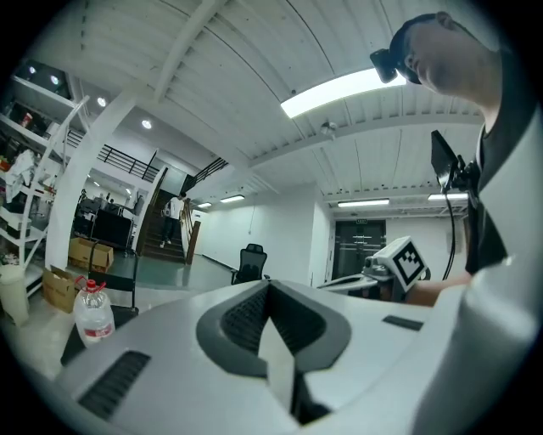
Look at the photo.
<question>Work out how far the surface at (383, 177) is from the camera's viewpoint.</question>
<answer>I'd say 2.183 m.</answer>
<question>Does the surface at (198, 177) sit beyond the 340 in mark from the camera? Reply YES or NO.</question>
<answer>NO</answer>
